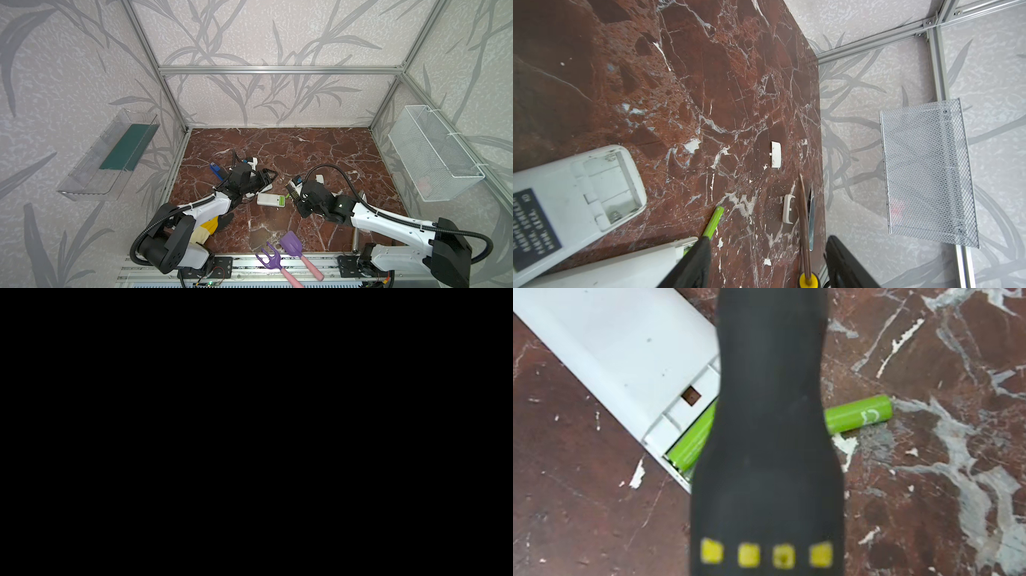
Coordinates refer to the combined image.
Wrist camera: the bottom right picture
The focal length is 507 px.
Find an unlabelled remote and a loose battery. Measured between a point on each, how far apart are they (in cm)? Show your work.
Unlabelled remote: pixel (608, 319), depth ≈ 20.9 cm
Loose battery: pixel (861, 413), depth ≈ 20.4 cm
Offset in the image plane ≈ 10.9 cm
Depth offset = 20.9 - 20.4 = 0.5 cm
Straight-line distance = √(offset in the image plane² + depth offset²) = √(10.9² + 0.5²) = 10.9 cm
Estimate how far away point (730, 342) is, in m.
0.08
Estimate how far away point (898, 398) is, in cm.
21.4
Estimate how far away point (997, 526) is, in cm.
20.0
